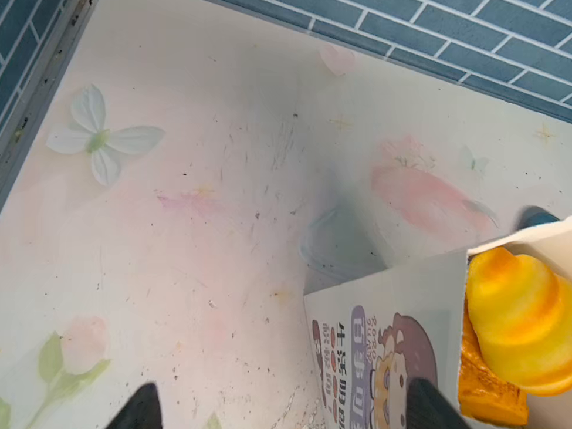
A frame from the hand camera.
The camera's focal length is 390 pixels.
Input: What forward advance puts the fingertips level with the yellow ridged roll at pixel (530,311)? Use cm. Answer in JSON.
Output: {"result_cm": 10.1}
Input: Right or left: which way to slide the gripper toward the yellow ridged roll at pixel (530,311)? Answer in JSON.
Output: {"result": "right"}
